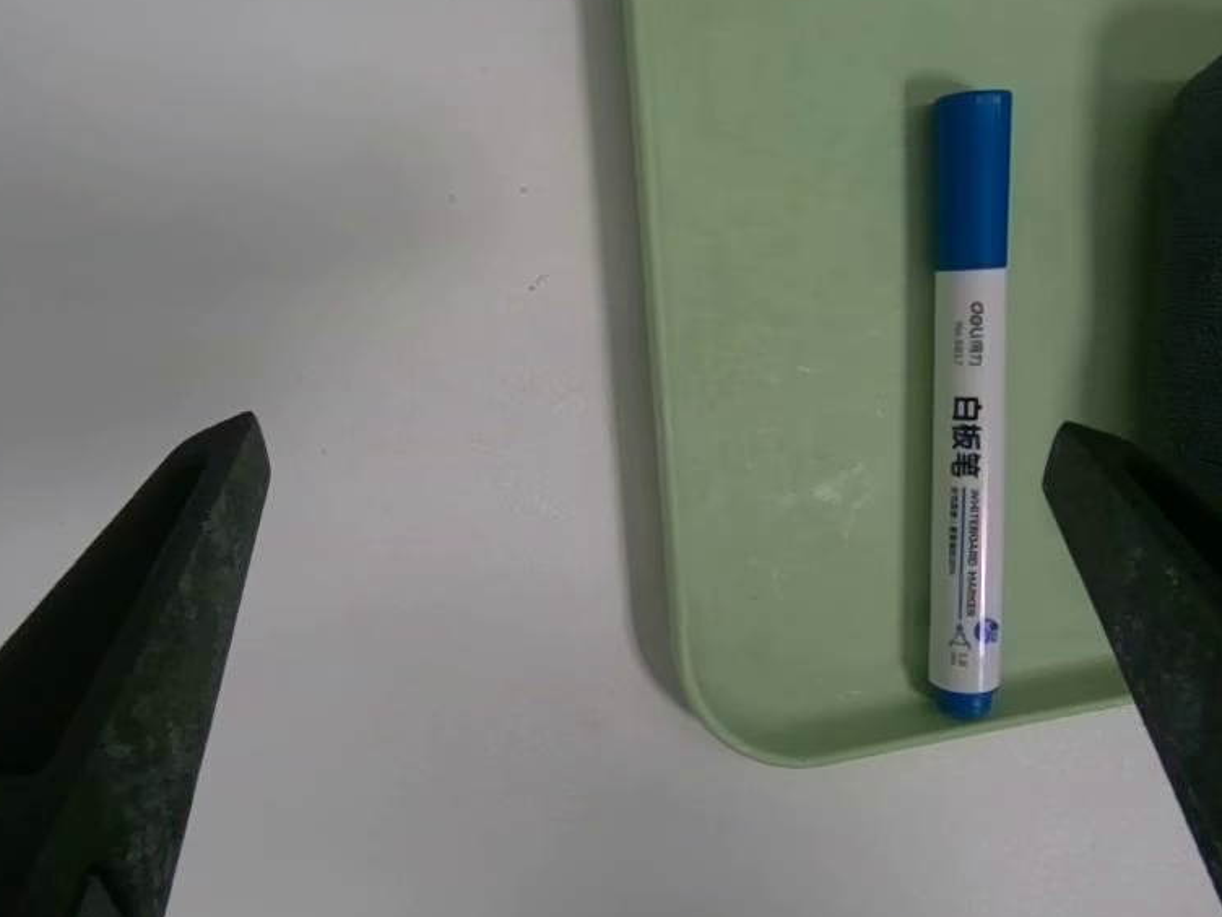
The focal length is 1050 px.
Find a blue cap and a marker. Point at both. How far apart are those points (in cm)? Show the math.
Blue cap: pixel (975, 114), depth ≈ 22.3 cm
Marker: pixel (969, 195), depth ≈ 22.7 cm
Difference in the image plane ≈ 1.6 cm
Depth difference = 22.7 − 22.3 = 0.4 cm
Straight-line distance = √(difference in the image plane² + depth difference²) = √(1.6² + 0.4²) = 1.6 cm
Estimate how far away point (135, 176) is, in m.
0.21
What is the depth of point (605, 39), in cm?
22.1
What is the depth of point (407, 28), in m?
0.21
